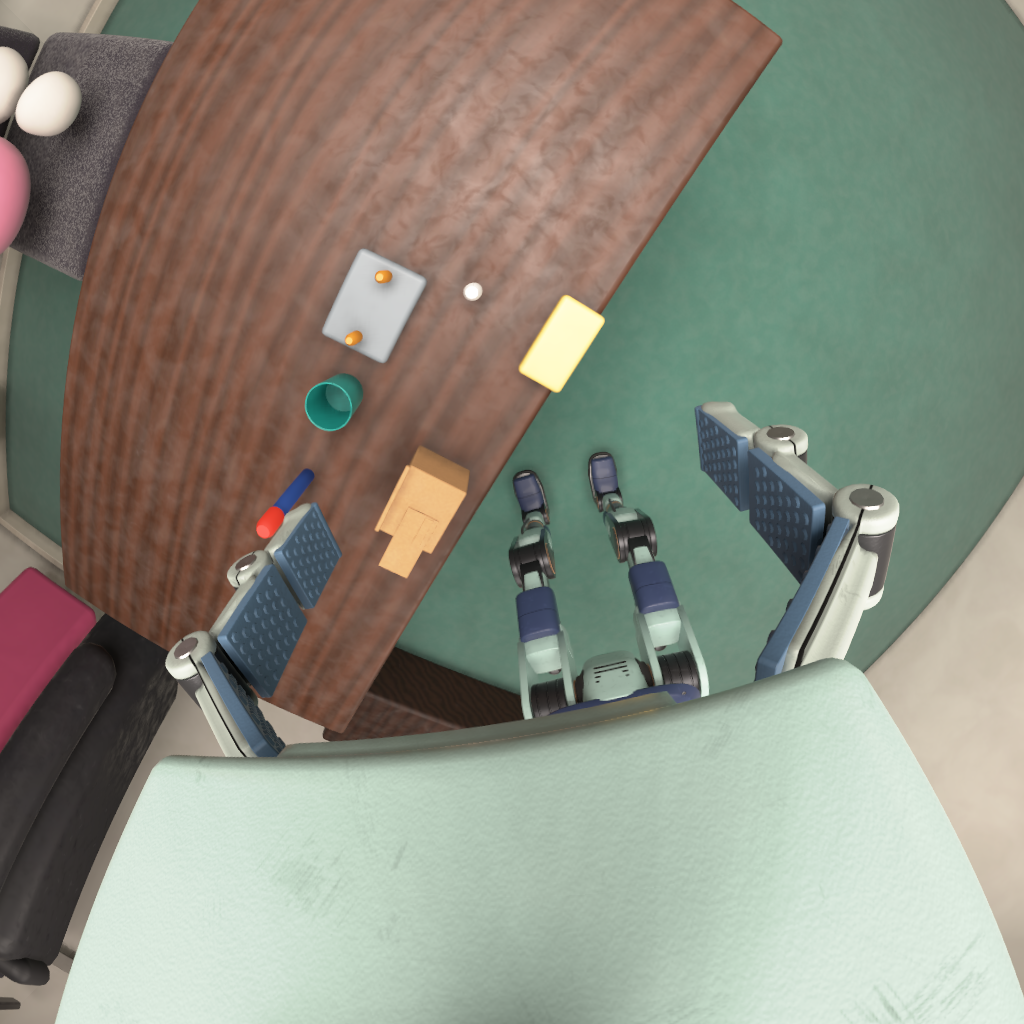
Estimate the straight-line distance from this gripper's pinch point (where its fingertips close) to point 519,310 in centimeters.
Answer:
54.8

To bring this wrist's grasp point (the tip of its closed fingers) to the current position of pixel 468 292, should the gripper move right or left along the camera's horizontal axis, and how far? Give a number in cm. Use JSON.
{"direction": "left", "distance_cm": 5.4}

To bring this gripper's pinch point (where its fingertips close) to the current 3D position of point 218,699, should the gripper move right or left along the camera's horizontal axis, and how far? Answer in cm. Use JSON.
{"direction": "left", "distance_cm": 6.1}

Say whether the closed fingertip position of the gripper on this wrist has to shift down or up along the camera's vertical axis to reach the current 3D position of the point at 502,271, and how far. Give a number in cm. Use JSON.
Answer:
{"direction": "up", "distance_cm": 32.1}

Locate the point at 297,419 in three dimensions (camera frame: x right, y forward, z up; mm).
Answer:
(-339, 716, 146)

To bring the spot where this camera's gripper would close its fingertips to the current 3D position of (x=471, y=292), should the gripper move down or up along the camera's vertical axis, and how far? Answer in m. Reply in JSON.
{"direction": "up", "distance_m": 0.275}

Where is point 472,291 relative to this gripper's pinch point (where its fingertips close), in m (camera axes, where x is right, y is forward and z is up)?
(-0.049, 0.421, 0.276)

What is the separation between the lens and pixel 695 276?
126.8 centimetres

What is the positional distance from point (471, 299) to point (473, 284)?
0.020 metres

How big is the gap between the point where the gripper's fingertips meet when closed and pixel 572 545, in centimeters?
156.2

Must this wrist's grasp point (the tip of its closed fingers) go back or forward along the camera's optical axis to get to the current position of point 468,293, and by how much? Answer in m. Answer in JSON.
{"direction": "forward", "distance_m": 0.422}

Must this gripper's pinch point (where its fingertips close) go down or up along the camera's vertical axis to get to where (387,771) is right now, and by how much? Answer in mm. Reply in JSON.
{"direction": "down", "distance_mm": 37}

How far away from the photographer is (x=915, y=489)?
63.48 inches

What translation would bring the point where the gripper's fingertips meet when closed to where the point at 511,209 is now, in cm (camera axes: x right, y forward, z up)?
(0.1, 40.6, 39.9)

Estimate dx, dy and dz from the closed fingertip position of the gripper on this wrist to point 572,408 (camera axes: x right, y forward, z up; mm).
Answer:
(188, 1303, 307)

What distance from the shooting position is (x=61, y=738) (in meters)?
0.639

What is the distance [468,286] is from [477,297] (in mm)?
19

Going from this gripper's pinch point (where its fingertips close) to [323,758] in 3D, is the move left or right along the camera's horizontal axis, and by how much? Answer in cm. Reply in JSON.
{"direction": "left", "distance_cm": 2.0}

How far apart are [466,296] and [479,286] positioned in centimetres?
2.3

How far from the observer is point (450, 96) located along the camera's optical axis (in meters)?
0.491
